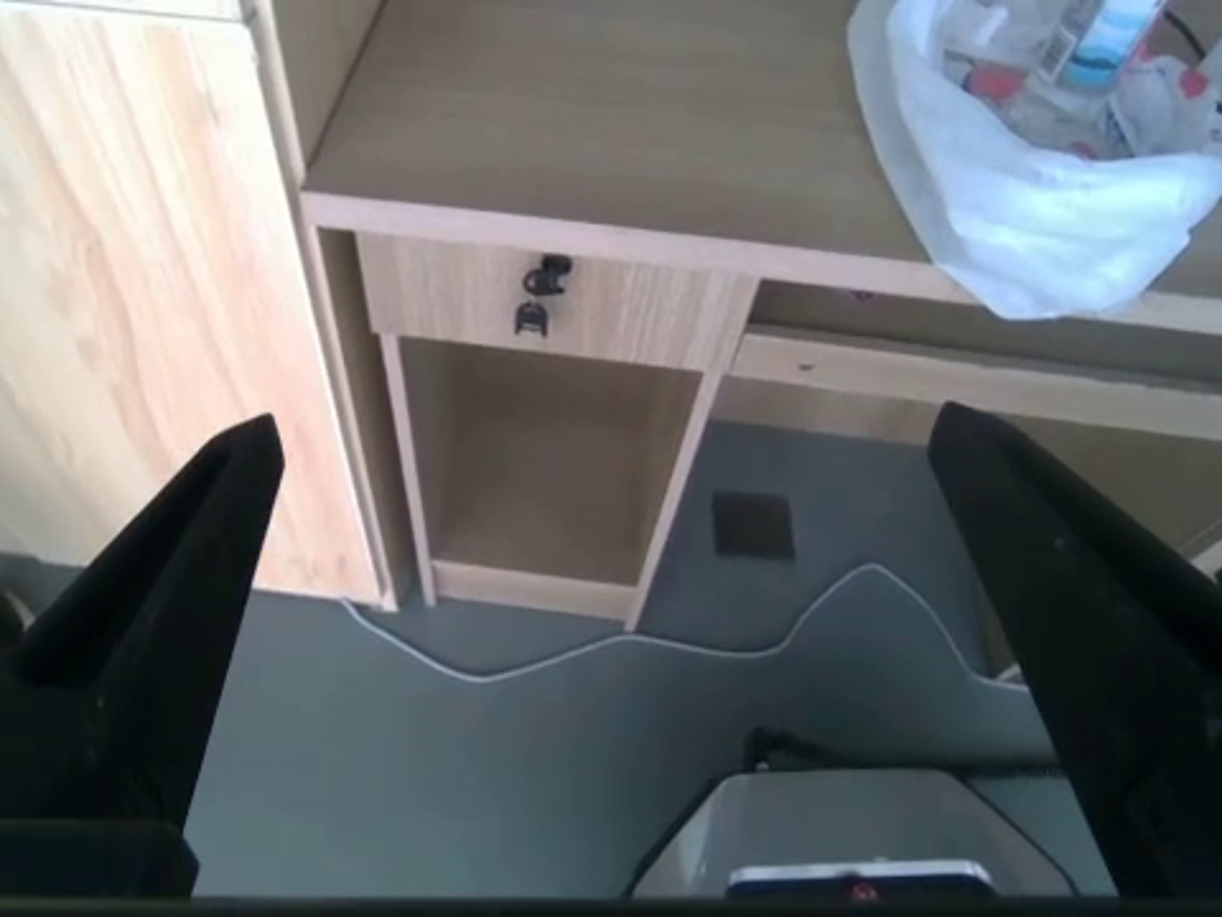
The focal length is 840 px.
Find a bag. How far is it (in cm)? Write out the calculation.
Location: (1052, 230)
Opposite edges: (864, 115), (1187, 239)
Size in the image = sqrt((1187 - 864)**2 + (239 - 115)**2) = 346 px
True size ~ 21.6 cm
Distance from the camera = focal length * true size / size in the image = 840 * 21.6 / 346 = 52.4 cm
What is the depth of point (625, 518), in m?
1.110
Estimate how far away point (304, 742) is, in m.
1.058
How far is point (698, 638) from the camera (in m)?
1.152
